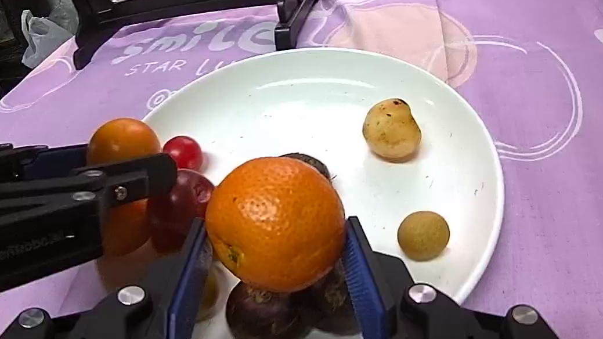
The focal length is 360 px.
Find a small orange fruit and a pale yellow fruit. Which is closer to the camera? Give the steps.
Small orange fruit: pixel (275, 217), depth: about 10.1 cm
Pale yellow fruit: pixel (391, 130), depth: about 21.2 cm
Compare the depths: 10.1 < 21.2
Closer: small orange fruit
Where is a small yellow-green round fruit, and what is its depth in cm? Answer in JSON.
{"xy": [423, 235], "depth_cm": 16.3}
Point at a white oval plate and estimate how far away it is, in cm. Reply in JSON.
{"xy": [304, 99], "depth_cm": 28.8}
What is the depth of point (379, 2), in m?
0.39
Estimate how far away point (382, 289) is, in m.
0.08
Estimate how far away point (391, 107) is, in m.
0.22
